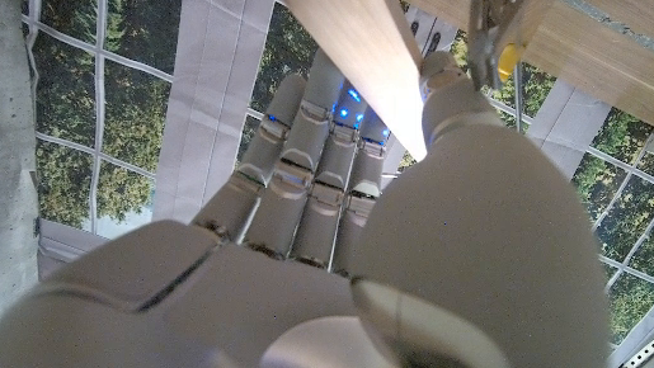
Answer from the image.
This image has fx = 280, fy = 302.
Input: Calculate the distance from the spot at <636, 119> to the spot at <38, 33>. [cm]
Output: Straight line: 121.7cm.
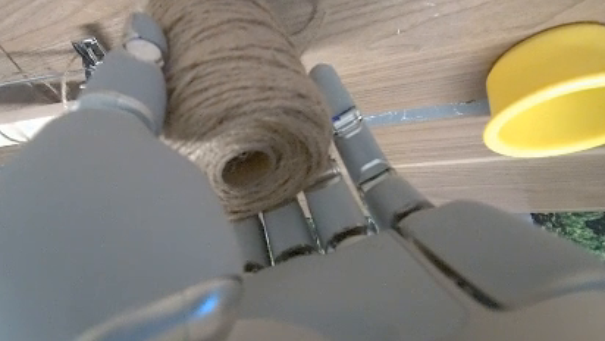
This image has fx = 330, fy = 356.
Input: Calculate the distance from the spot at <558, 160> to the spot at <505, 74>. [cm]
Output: Straight line: 19.5cm.
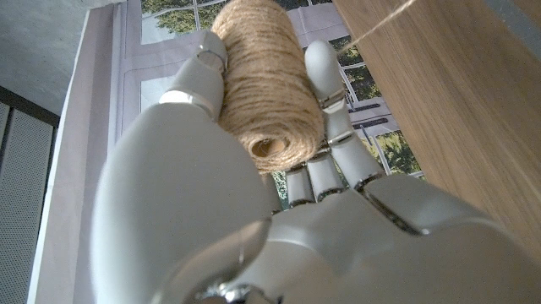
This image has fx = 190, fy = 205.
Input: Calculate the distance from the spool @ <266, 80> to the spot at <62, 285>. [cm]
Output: Straight line: 58.4cm.
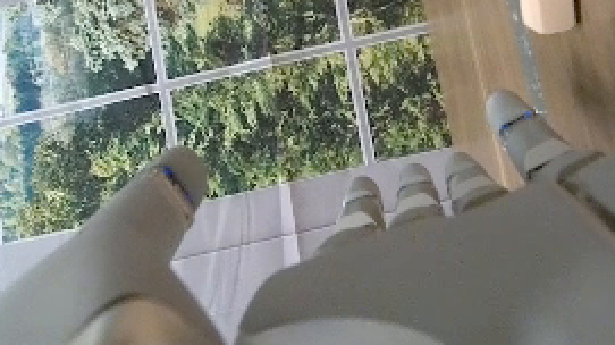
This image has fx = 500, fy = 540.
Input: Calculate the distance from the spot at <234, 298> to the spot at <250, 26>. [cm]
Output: Straight line: 25.8cm.
